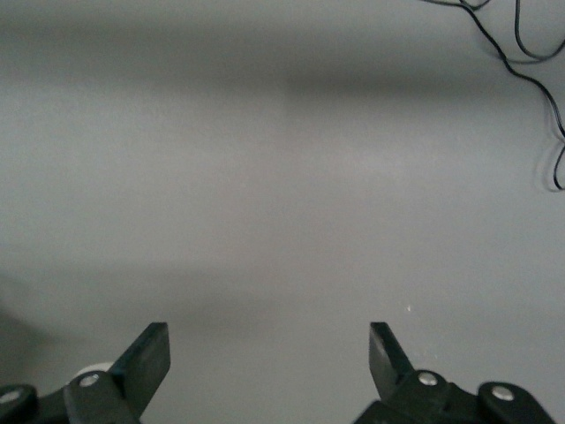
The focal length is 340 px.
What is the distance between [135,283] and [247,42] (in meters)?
0.395

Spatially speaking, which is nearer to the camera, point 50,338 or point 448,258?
point 448,258

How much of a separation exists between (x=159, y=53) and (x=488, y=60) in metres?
0.469

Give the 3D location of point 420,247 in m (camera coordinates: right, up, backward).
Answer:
(0.200, -0.051, -0.503)

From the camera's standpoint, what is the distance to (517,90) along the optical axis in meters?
0.478

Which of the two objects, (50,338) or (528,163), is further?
(50,338)

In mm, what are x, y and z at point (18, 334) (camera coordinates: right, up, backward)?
(-423, -193, -539)

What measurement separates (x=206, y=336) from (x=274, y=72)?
408 mm

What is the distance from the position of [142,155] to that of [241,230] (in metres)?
0.184

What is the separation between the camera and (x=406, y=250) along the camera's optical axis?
1.653ft

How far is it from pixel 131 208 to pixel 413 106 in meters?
0.442

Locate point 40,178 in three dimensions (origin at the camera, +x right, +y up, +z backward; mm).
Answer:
(-373, 53, -516)

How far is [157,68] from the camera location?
1.620ft

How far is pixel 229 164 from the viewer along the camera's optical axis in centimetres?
50.2

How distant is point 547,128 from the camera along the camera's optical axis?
0.481 meters

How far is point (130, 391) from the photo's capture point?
0.117m

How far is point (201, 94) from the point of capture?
495mm

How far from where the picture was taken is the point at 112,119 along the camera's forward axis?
503 millimetres

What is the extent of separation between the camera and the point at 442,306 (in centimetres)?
51.0

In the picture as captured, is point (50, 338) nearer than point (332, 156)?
No

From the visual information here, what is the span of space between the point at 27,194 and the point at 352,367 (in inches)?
22.26
